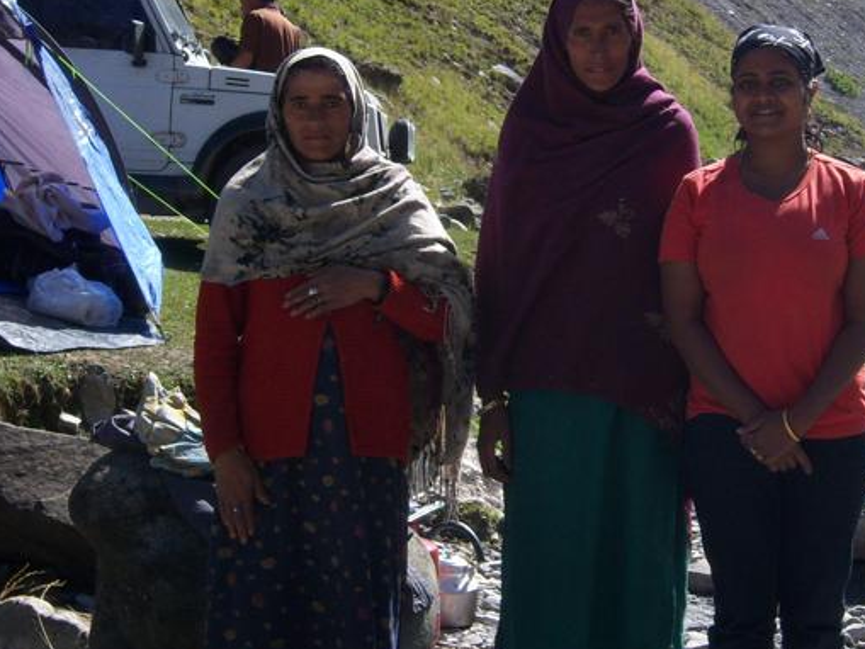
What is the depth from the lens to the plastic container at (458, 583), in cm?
516.8
